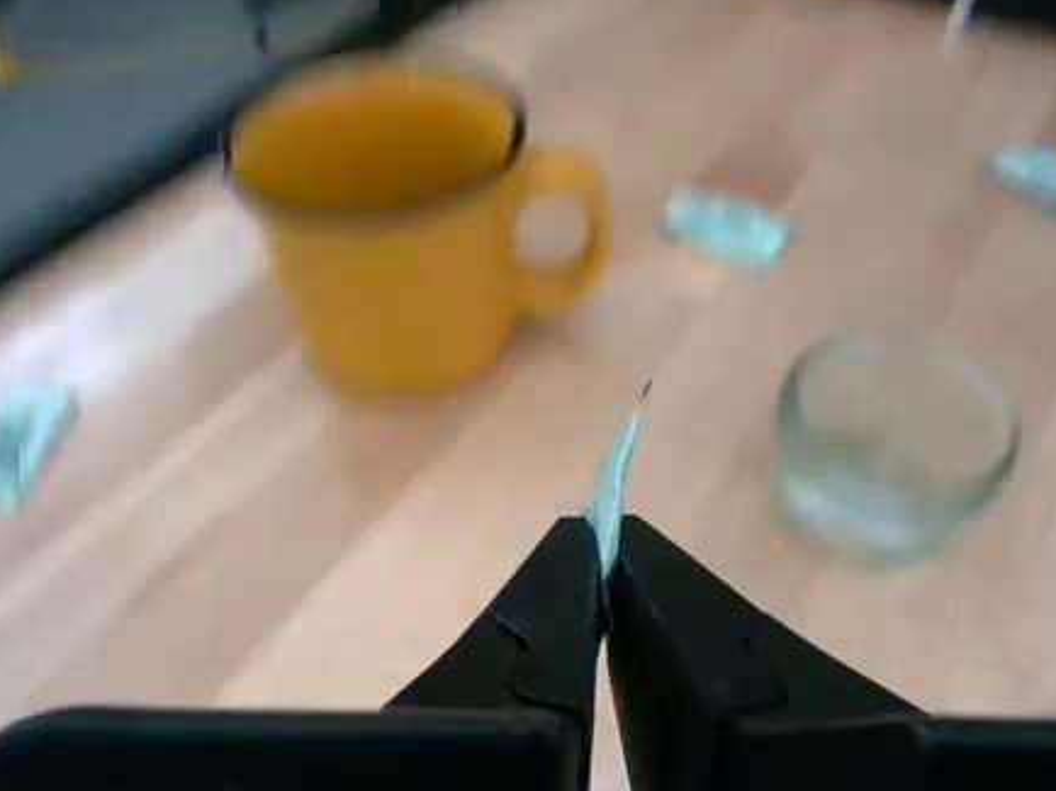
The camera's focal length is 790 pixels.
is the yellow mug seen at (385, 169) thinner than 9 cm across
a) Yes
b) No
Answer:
b) No
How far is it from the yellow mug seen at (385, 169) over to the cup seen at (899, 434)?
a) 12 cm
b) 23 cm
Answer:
b) 23 cm
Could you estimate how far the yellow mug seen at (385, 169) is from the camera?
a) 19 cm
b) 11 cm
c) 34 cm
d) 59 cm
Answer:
c) 34 cm
